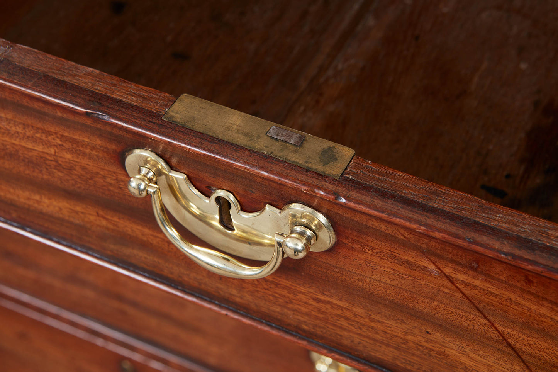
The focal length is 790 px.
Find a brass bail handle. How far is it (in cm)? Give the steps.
Pixel: (223, 236)
Edges: (128, 184), (325, 250)
Size in the image = sqrt((325 - 128)^2 + (250 - 184)^2) = 208 px
Physical size: about 8.7 cm
Depth = focal length * physical size / size in the image = 790 * 8.7 / 208 = 33.0 cm
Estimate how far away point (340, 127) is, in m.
0.44
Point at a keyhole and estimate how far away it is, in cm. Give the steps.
Pixel: (225, 213)
Edges: (220, 196), (229, 230)
Size in the image = sqrt((229 - 220)^2 + (230 - 196)^2) = 35 px
Physical size: about 1.5 cm
Depth = focal length * physical size / size in the image = 790 * 1.5 / 35 = 33.9 cm
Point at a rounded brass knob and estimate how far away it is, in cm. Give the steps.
Pixel: (298, 242)
Edges: (287, 255), (309, 229)
Size in the image = sqrt((309 - 287)^2 + (255 - 229)^2) = 34 px
Physical size: about 1.4 cm
Depth = focal length * physical size / size in the image = 790 * 1.4 / 34 = 32.5 cm
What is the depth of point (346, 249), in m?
0.32
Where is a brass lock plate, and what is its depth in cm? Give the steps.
Pixel: (260, 136)
Edges: (171, 106), (347, 163)
Size in the image = sqrt((347 - 171)^2 + (163 - 106)^2) = 185 px
Physical size: about 7.2 cm
Depth = focal length * physical size / size in the image = 790 * 7.2 / 185 = 30.7 cm
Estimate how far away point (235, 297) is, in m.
0.40
